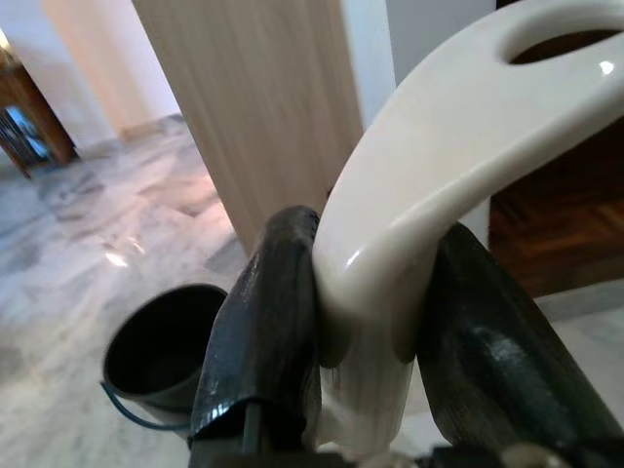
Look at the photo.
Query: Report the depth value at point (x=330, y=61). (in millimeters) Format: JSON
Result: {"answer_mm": 989}
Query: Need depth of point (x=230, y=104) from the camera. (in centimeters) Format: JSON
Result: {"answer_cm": 103.5}
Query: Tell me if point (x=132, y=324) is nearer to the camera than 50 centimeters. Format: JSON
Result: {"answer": false}
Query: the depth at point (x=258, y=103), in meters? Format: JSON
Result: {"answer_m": 1.038}
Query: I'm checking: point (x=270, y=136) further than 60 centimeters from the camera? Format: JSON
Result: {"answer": true}
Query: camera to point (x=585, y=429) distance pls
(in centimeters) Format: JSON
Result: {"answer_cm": 6.8}
